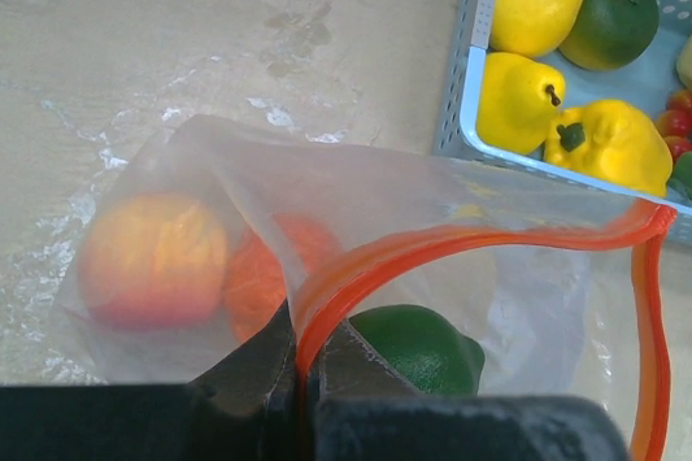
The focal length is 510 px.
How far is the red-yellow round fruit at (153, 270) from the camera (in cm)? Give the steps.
Actual size ≈ 7.8 cm
Edge pixels: (153, 194), (153, 327)
Size in the image = 327 − 194 = 133 px
Depth = focal length × actual size ÷ size in the image = 510 × 7.8 ÷ 133 = 29.9 cm
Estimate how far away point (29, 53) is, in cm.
32.7
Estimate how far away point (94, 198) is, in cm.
31.9
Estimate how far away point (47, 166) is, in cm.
31.7
